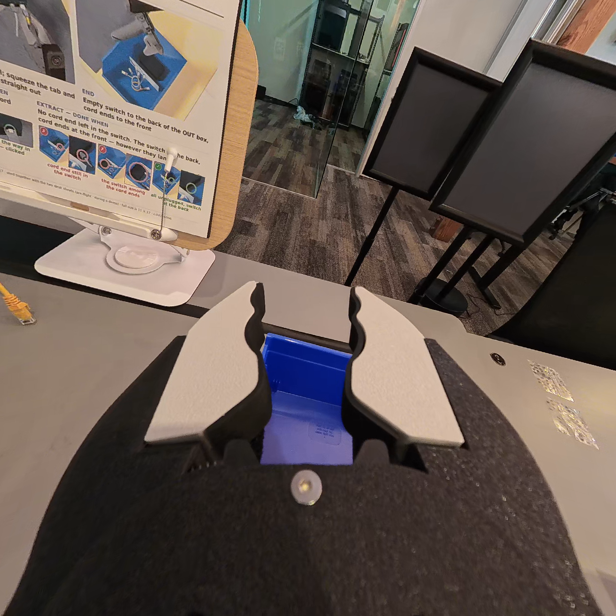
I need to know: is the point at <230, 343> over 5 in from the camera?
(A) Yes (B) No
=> (B)
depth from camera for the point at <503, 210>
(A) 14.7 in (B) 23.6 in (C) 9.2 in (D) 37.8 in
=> (B)
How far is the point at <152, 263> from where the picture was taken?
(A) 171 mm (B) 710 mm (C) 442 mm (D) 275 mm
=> (C)
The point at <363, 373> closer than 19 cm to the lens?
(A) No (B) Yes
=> (B)
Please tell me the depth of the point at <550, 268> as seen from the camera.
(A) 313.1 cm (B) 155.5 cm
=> (A)
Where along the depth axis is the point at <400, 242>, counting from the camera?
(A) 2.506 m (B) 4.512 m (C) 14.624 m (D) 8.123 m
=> (A)
